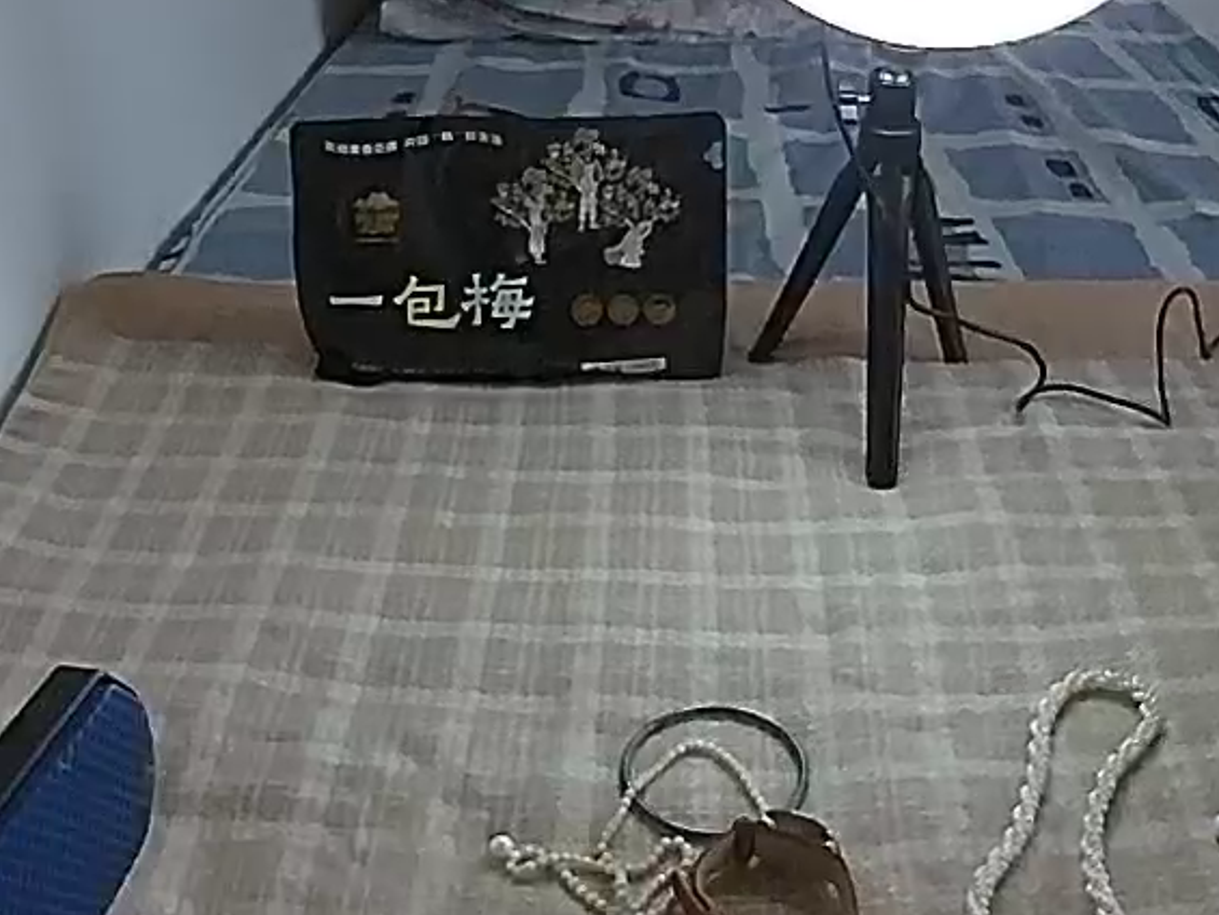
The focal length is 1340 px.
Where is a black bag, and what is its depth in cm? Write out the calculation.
Position in the image: (473, 240)
Endpoints: (294, 247), (723, 247)
Size in pixels = 723 − 294 = 429 px
Actual size ≈ 23.6 cm
Distance = focal length × actual size ÷ size in pixels = 1340 × 23.6 ÷ 429 = 73.7 cm
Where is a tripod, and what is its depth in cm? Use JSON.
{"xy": [881, 171], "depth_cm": 66.9}
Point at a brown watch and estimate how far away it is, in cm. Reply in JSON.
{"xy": [773, 903], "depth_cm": 43.1}
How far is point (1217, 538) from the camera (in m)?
0.619
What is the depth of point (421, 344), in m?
0.726
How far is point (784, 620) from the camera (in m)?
0.568
